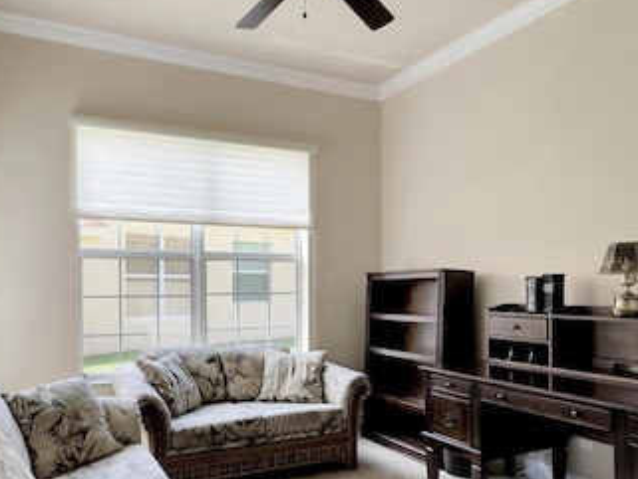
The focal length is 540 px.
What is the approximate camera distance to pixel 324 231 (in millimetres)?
4712

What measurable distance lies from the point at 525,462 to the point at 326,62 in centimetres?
327

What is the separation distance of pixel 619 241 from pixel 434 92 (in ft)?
6.24

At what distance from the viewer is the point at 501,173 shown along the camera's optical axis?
3.95 m

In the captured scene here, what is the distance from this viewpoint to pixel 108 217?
3.75 m

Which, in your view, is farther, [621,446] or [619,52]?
[619,52]

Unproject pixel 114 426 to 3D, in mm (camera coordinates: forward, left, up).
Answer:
(2572, 1046, -953)

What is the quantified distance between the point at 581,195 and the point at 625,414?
1.49 meters

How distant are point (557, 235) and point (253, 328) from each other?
232cm

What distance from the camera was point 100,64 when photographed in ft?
12.6

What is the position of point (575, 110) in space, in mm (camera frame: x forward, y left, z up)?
(3544, -1520, 761)

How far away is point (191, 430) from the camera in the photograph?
9.99ft

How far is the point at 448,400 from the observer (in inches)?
126

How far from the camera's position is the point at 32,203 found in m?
3.51

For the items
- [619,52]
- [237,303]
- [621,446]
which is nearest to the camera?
[621,446]

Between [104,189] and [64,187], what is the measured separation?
27cm

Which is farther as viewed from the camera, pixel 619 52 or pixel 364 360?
pixel 364 360

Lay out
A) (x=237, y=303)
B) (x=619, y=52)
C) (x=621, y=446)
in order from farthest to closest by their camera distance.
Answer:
1. (x=237, y=303)
2. (x=619, y=52)
3. (x=621, y=446)

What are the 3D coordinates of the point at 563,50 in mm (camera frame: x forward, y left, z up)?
(3635, -1475, 1143)

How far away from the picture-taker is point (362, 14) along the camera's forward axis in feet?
9.76

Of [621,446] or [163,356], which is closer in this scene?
[621,446]

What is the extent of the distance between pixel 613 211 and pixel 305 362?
210cm

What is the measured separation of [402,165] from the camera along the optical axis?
4804 mm
